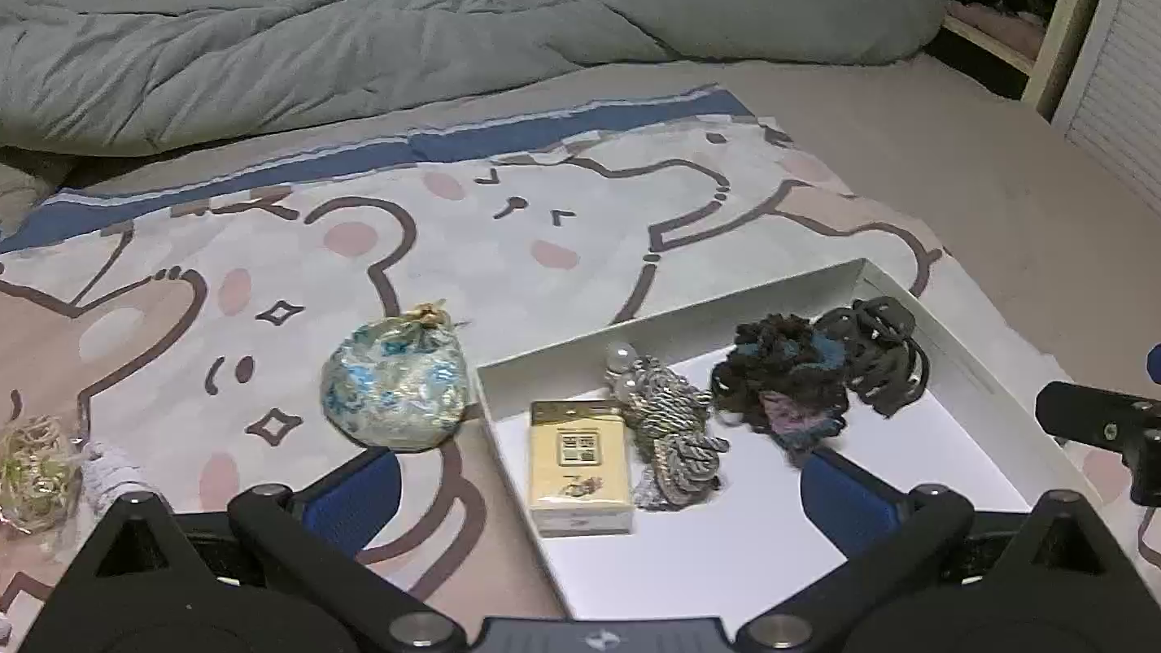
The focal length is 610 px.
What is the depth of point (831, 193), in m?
0.582
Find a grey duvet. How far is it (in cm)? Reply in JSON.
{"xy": [161, 28], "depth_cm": 53.4}
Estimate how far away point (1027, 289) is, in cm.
55.5
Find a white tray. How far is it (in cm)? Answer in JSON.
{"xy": [739, 552], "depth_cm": 31.4}
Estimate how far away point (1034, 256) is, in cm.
59.9
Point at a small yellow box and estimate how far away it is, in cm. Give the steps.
Location: (577, 438)
Edges: (530, 468), (627, 466)
Apparent size = √((627 - 530)² + (468 - 466)²) = 97 px
Actual size ≈ 5.2 cm
Distance = focal length · actual size / apparent size = 610 · 5.2 / 97 = 32.7 cm
